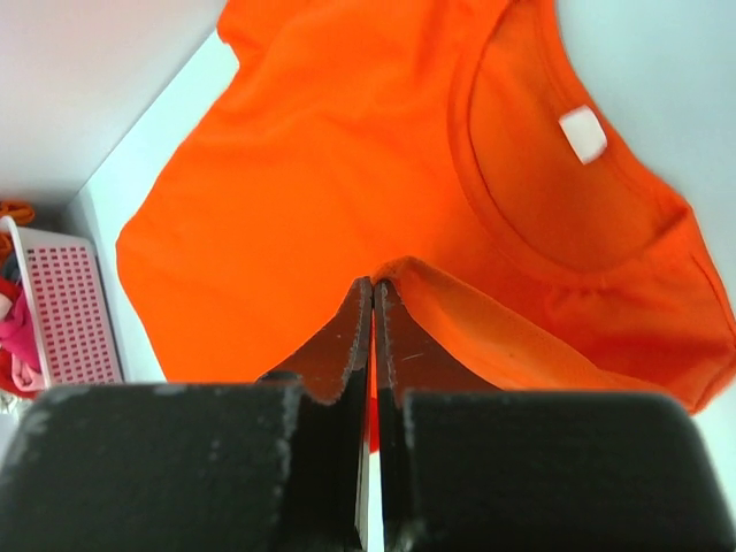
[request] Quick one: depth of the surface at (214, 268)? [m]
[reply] 0.425m
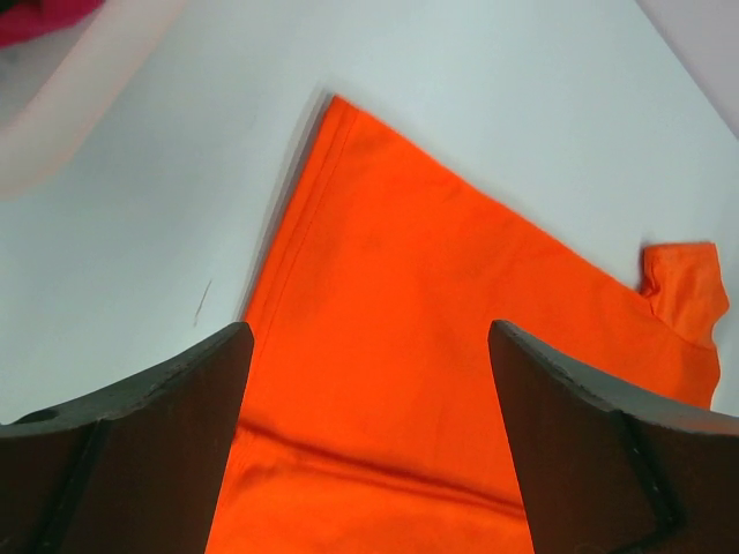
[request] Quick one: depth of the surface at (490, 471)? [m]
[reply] 0.336m
